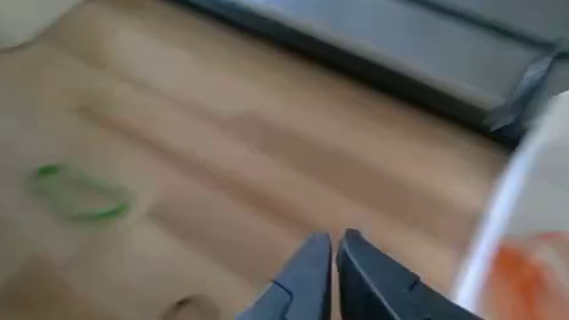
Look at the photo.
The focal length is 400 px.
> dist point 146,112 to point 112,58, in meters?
approx 0.072 meters
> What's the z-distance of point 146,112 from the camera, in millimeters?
Around 324 millimeters.
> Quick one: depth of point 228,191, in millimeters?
Depth: 283 millimeters.
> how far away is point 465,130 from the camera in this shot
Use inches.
Point 465,130 sits about 12.0 inches away.
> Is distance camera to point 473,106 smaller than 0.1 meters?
No.
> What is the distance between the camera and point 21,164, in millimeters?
The camera is 300 millimeters from point 21,164.
